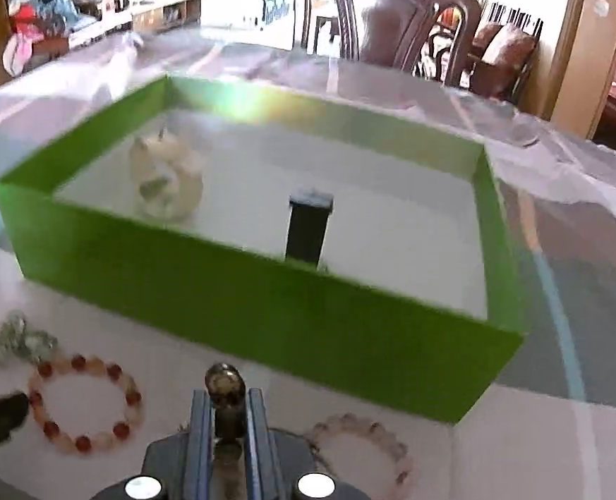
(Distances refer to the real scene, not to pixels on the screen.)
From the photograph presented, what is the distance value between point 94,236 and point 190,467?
0.147 metres

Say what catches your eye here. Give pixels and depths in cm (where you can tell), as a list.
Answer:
- green box (257, 300): 18.6 cm
- brown bead bracelet (224, 383)

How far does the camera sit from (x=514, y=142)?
557mm

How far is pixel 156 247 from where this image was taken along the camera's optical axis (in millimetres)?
183

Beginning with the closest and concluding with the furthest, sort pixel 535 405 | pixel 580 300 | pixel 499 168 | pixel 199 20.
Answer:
pixel 535 405
pixel 580 300
pixel 499 168
pixel 199 20

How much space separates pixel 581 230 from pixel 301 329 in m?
0.355

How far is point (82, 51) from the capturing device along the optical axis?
66.5 cm

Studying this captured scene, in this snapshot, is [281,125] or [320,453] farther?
[281,125]

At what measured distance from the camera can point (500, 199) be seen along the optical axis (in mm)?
251

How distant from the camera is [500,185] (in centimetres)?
42.5

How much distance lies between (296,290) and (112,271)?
96 mm

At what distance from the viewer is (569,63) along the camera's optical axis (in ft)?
5.730

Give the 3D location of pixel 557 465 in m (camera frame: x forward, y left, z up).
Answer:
(0.195, -0.148, -0.113)

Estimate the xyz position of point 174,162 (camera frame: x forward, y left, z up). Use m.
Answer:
(0.262, 0.082, 0.056)

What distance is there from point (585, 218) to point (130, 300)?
0.450 metres

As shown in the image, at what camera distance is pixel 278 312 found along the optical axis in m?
0.187

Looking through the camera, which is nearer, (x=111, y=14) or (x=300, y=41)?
(x=300, y=41)

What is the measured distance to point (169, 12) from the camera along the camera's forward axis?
3.794 metres
